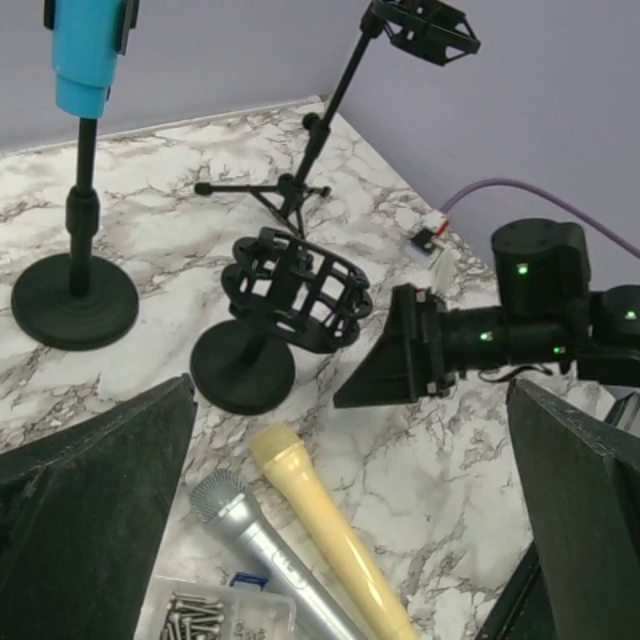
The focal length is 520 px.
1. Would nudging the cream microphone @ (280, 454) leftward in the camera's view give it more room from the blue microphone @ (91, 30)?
No.
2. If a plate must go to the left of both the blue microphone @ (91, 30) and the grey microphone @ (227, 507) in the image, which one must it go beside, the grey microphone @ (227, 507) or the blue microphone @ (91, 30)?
The blue microphone.
